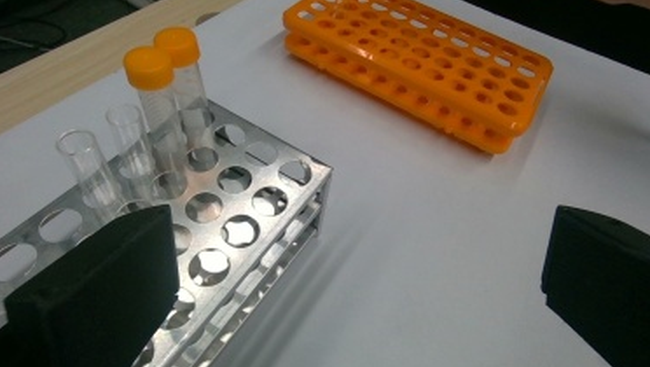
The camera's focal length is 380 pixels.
depth check: point (416,51) vs point (35,170), which is farther
Point (416,51), it's more distant.
Looking at this photo, what's the depth of point (462,147) in mm? A rough figure will do.
Roughly 348 millimetres.
What's the camera's distance to point (147,283) in mm? A rough figure will do.
Approximately 74 millimetres.
